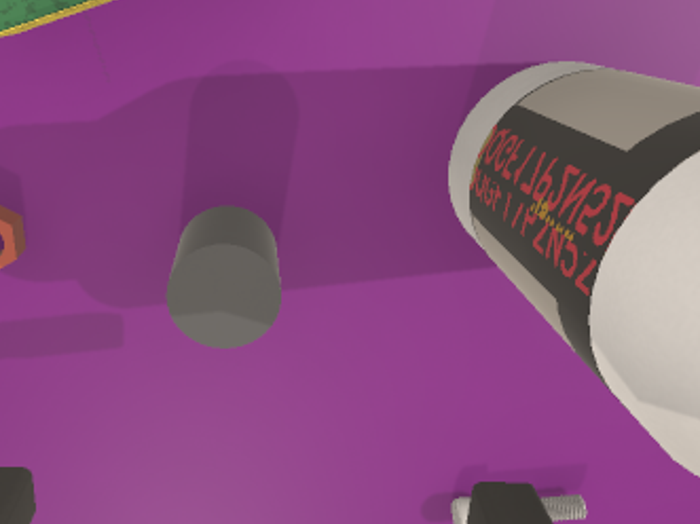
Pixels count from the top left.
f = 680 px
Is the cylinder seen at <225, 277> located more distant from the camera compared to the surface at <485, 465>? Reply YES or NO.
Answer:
NO
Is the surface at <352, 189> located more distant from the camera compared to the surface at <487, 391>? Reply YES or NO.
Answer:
NO
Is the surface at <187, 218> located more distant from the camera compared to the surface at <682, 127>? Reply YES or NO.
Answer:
YES
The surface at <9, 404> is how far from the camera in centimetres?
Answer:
roughly 15.4 cm
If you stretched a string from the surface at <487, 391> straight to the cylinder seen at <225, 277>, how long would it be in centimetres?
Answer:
roughly 7.8 cm
